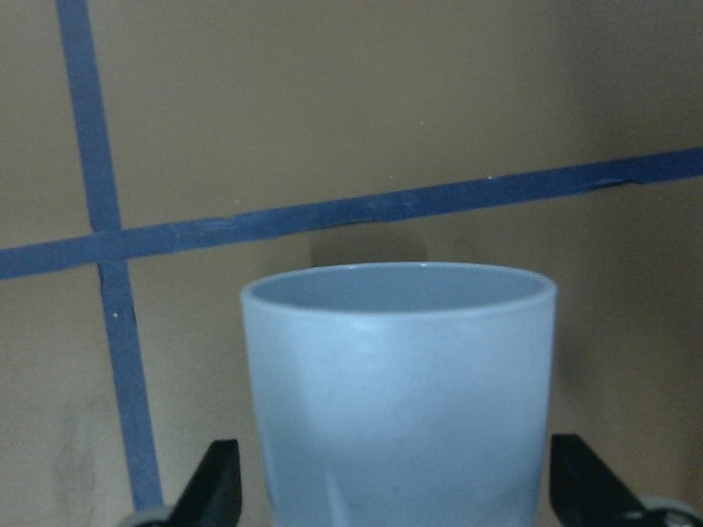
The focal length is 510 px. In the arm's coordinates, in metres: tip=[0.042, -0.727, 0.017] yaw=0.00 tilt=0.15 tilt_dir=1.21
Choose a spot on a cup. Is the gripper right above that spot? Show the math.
Cup: pixel (401, 395)
Spot straight below the gripper: (391, 448)
Gap right in the image ≈ -0.003 m
Gap up in the image ≈ 0.026 m
Image right, in the arm's axes = (cos(yaw), sin(yaw)) = (cos(0.00), sin(0.00)) = (1.000, 0.000)
Image up, in the arm's axes = (-sin(yaw), cos(yaw)) = (0.000, 1.000)
Move = gap right × image right + gap up × image up = -0.003 × (1.000, 0.000) + 0.026 × (0.000, 1.000) = (-0.003, 0.026) m
Target = tip + move = (0.042, -0.727) + (-0.003, 0.026) = (0.039, -0.701) m
Length of the move = √((-0.003)² + 0.026²) = 0.026 m
Lined up (within 0.02 m)? 0.026 ≥ 0.02, so no
